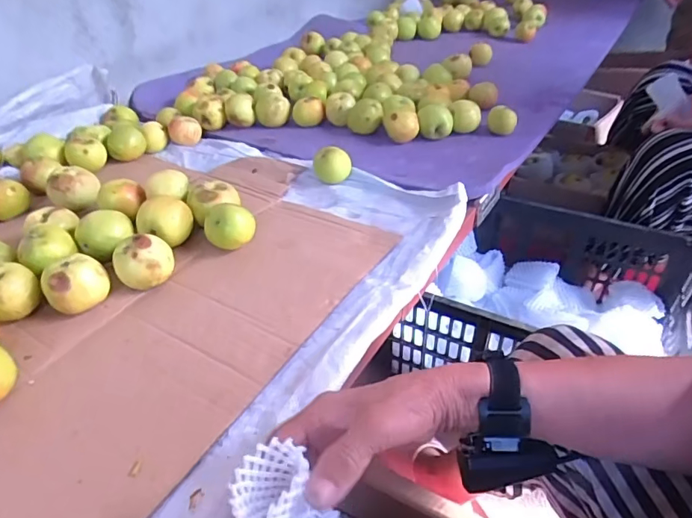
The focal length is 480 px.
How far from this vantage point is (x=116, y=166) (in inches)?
32.23

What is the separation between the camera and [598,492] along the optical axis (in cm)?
37.0

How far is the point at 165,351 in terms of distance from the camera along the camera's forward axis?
1.592ft

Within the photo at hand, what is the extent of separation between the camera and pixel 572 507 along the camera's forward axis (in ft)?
1.369

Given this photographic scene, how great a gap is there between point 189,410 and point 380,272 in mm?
264

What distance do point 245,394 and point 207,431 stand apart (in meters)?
0.047

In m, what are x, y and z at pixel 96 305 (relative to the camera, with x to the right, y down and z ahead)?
(-0.280, 0.052, 0.535)

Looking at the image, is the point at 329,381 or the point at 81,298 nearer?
the point at 329,381

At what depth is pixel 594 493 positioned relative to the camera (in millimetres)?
371

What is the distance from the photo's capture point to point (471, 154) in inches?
31.20

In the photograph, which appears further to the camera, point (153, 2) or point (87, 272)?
point (153, 2)

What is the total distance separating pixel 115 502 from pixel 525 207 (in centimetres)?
79.6

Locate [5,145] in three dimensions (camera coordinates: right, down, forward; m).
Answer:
(-0.582, -0.194, 0.816)

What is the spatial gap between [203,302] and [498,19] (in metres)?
1.142

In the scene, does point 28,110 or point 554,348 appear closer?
point 554,348

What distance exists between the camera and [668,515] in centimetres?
35.6

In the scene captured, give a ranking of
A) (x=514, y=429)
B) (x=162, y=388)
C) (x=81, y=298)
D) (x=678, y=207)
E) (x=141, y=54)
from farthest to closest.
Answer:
1. (x=141, y=54)
2. (x=678, y=207)
3. (x=81, y=298)
4. (x=162, y=388)
5. (x=514, y=429)

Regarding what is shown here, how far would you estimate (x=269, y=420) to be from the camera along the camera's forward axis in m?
0.409

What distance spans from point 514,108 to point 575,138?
432mm

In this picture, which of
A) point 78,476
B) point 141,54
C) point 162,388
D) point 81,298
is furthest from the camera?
point 141,54

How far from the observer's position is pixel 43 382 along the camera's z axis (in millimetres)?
464

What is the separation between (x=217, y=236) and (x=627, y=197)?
2.336 feet

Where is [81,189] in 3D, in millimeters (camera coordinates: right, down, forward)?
(-377, -98, 678)
